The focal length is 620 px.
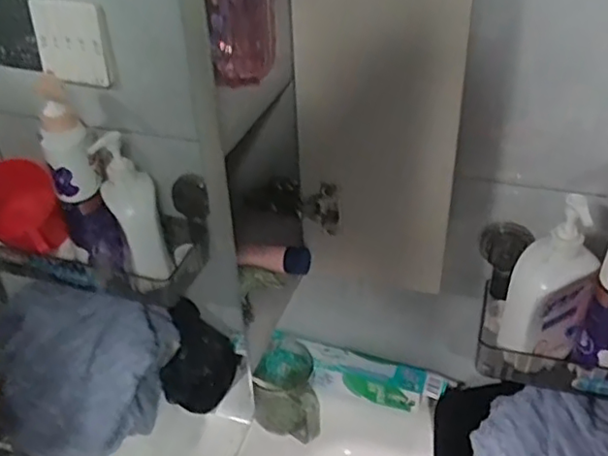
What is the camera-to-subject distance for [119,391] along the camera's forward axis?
2.380 ft

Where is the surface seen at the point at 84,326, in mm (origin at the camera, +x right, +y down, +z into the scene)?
(-268, 121, 773)

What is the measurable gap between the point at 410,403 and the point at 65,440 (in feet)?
1.367

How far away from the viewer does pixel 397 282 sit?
663 mm

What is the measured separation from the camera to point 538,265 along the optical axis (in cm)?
57.2

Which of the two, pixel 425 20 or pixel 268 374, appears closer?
pixel 425 20

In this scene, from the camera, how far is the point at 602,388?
1.962 feet

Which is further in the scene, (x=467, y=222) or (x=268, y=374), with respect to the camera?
(x=268, y=374)

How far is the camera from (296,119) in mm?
596

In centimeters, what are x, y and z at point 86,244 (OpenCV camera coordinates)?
(-25.8, 1.9, 75.0)

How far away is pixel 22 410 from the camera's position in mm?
764

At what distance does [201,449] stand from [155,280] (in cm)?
27.5

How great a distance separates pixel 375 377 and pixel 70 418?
370 mm

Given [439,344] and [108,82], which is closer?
[108,82]

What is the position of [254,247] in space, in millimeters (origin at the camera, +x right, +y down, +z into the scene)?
(-52, 21, 663)

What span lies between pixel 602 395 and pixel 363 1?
1.446 ft

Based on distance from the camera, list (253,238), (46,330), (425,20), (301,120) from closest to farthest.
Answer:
(425,20)
(301,120)
(253,238)
(46,330)

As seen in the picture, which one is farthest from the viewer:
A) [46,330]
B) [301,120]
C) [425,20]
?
[46,330]

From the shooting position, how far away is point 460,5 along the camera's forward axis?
502 mm

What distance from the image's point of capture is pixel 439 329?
0.794 metres

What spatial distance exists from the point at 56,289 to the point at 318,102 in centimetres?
43.2

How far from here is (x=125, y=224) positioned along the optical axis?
28.36 inches

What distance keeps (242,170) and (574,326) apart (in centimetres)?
37.4
